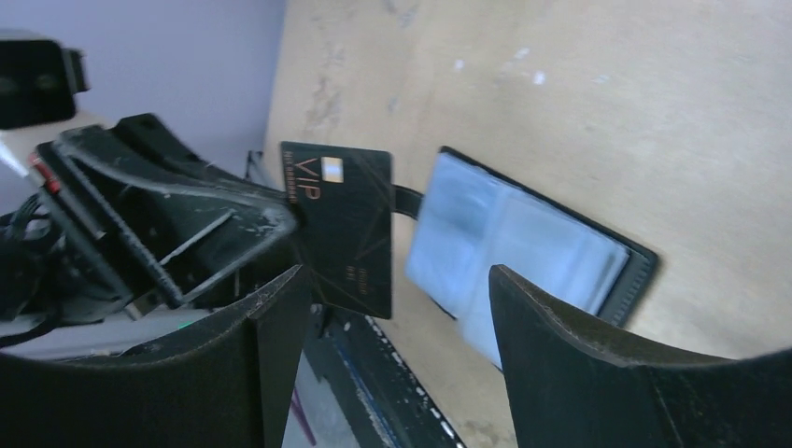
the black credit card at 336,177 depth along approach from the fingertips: 5 centimeters.
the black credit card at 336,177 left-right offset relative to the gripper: Left: 3 centimeters.
